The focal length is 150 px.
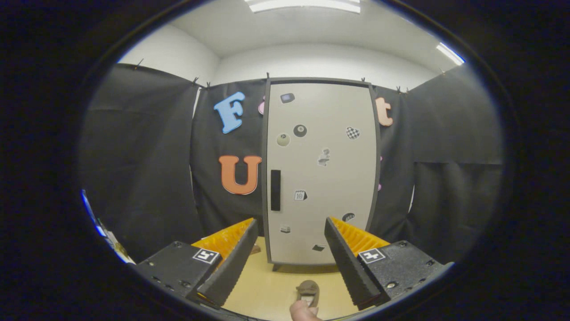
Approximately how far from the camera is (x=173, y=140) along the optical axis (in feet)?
3.173

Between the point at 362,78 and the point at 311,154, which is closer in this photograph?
the point at 311,154

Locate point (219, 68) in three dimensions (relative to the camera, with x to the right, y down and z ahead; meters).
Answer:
(-1.014, -1.622, 1.465)

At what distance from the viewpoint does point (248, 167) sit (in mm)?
1107

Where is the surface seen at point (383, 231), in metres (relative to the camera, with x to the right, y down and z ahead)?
(0.930, 0.731, 1.076)

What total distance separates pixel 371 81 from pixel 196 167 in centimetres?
210.9

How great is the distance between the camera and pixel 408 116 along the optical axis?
2.930 ft

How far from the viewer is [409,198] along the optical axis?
3.084 ft

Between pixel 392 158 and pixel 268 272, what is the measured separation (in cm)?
133.3

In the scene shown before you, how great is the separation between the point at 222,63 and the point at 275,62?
87.5cm

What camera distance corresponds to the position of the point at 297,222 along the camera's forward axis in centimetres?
44.9

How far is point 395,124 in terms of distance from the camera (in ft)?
3.390

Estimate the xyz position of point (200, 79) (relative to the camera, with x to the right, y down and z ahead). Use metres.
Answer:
(-1.081, -1.208, 1.210)

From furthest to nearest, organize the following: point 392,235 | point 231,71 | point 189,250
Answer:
point 231,71 > point 392,235 > point 189,250

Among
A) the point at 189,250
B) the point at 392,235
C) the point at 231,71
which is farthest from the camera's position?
the point at 231,71

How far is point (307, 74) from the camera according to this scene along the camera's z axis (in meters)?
1.299

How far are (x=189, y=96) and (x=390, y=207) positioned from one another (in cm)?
232.9

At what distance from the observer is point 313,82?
1.448 feet

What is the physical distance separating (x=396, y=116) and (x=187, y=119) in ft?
6.581

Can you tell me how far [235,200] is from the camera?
1.117 meters

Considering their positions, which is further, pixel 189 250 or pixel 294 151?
pixel 294 151

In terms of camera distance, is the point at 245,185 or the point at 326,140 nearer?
the point at 326,140

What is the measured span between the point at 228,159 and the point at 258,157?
0.853 ft
